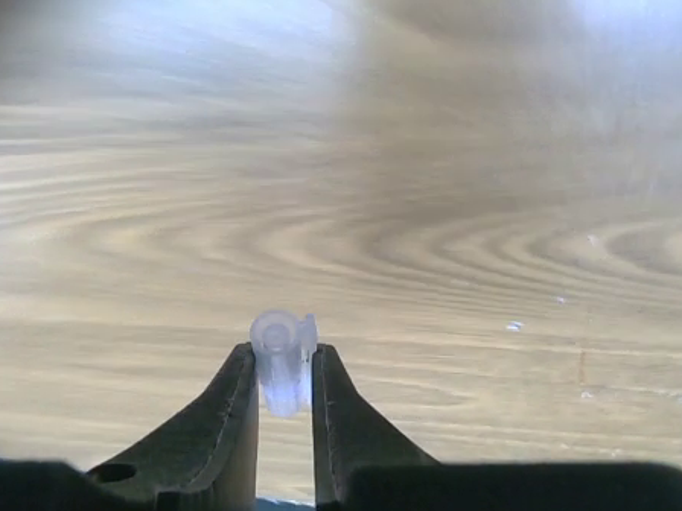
Quick one: the spot at (79, 444) or the spot at (254, 37), which is farther out from the camera? Tell me briefly. Looks like the spot at (79, 444).
Determine whether the spot at (181, 53) is positioned at a distance of less than 0.3 metres from the camera. Answer yes or no. Yes.
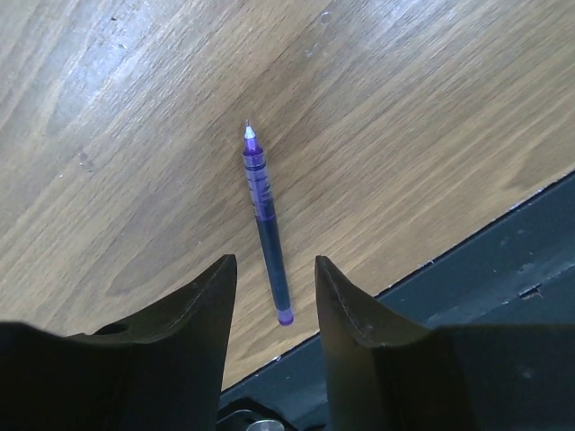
Quick one: the spot at (55, 106) or the spot at (532, 207), which is farther out from the camera? Tell me briefly. Looks like the spot at (532, 207).
Determine whether the spot at (428, 207) is positioned at a distance of less than 0.07 metres from the camera. Answer yes or no. No.
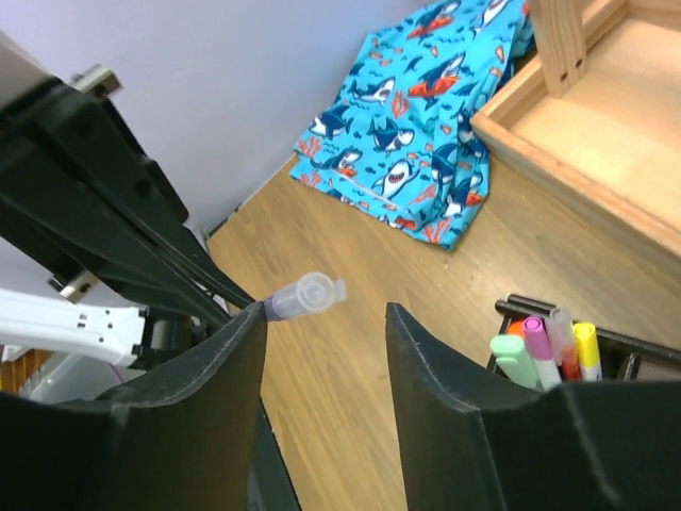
Quick one: the spot at (634, 330) or the spot at (336, 361), which is farther out from the camera? Tell me briefly. Looks like the spot at (336, 361).
Determine whether the spot at (329, 101) is positioned at a distance of less than 0.4 metres from the camera. Answer yes or no. No.
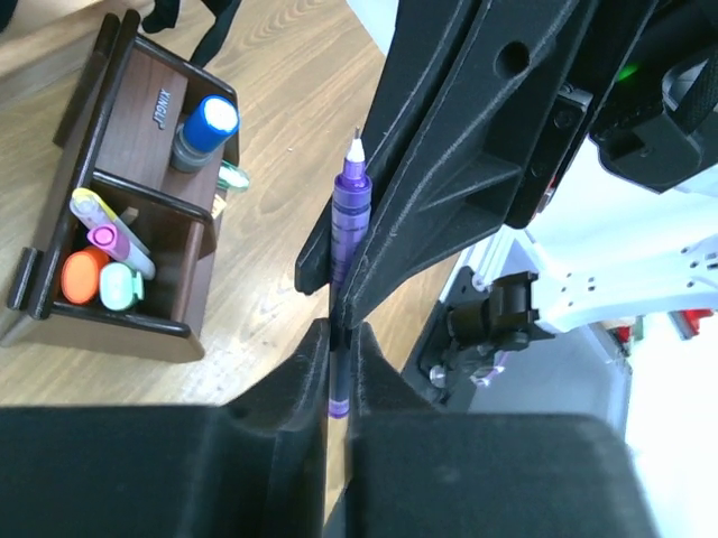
Quick one: the spot at (346, 138) or the spot at (39, 76), which is farther out from the camera? Tell me briefly. Looks like the spot at (346, 138).
Determine whether the spot at (298, 339) is positioned at a distance of less than 0.73 metres from the camera. Answer yes or no. Yes.
